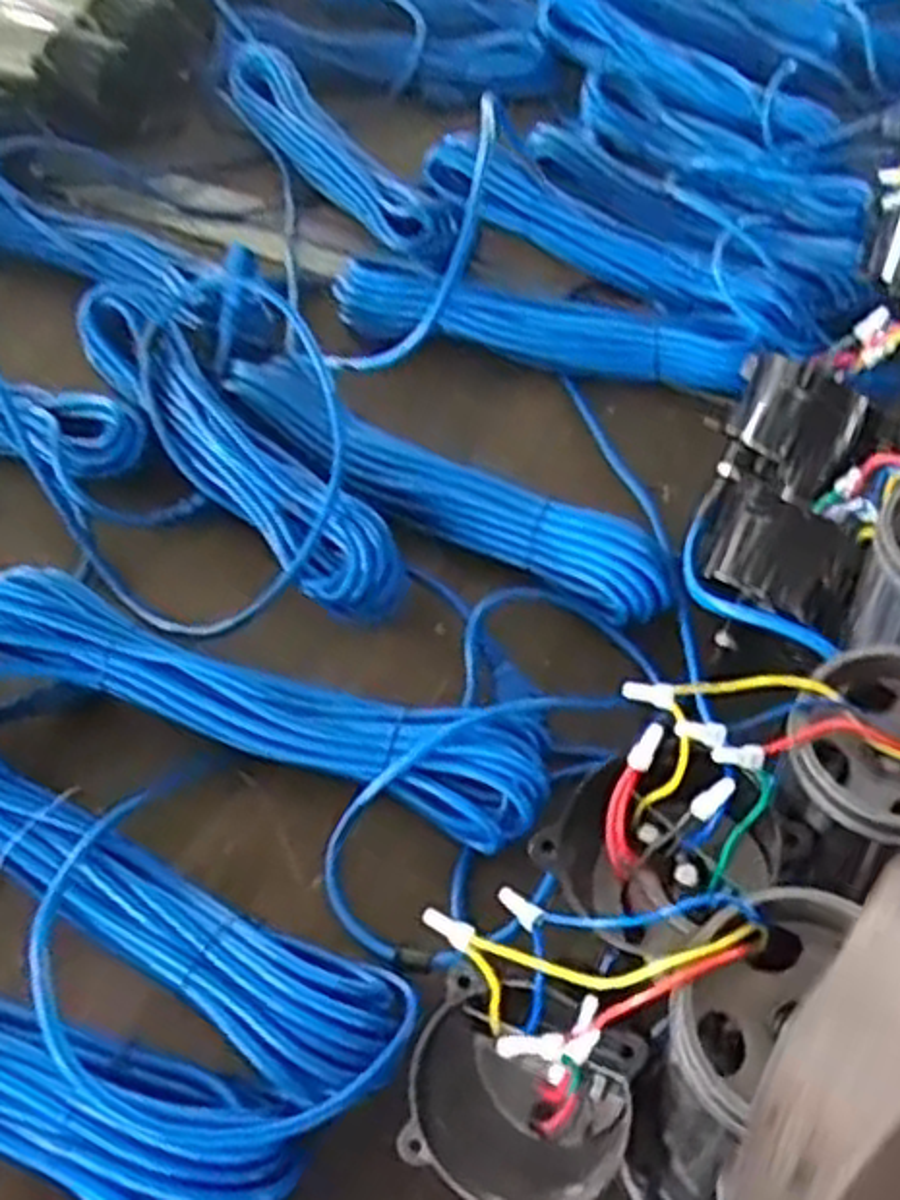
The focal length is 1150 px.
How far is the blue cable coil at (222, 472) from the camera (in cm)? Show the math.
Opposite edges: (92, 288), (389, 613)
True size ≈ 29.7 cm
Size in pixels = sqrt((389 - 92)^2 + (613 - 288)^2) = 440 px
Depth = focal length * true size / size in pixels = 1150 * 29.7 / 440 = 77.6 cm
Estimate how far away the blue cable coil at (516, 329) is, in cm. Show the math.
Opposite edges: (333, 293), (744, 361)
True size ≈ 32.0 cm
Size in pixels = sqrt((744 - 333)^2 + (361 - 293)^2) = 417 px
Depth = focal length * true size / size in pixels = 1150 * 32.0 / 417 = 88.2 cm
